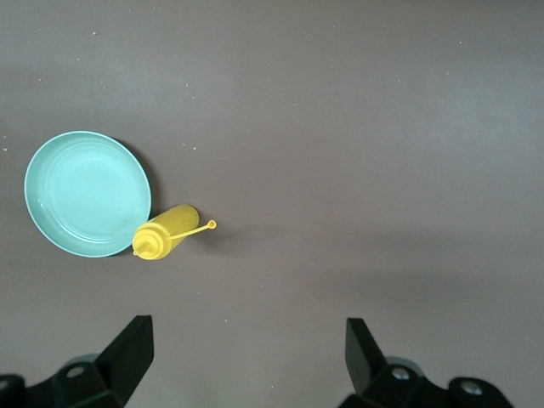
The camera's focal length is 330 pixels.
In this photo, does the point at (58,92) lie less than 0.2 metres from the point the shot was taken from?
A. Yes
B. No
B
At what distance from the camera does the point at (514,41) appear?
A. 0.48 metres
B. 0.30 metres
A
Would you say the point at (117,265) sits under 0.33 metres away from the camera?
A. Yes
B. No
B
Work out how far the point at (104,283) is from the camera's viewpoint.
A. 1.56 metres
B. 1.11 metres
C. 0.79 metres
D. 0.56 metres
D
